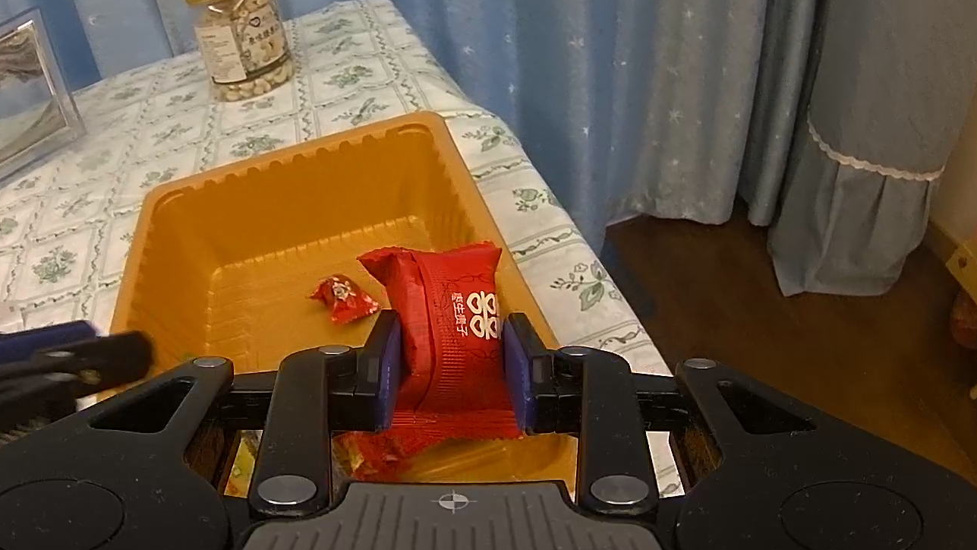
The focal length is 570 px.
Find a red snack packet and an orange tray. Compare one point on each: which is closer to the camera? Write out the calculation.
Red snack packet: pixel (338, 293), depth ≈ 32.8 cm
Orange tray: pixel (232, 248), depth ≈ 38.3 cm
Depths: 32.8 < 38.3
Closer: red snack packet
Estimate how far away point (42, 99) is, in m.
0.55
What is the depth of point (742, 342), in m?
1.12
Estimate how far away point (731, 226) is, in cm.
139.1
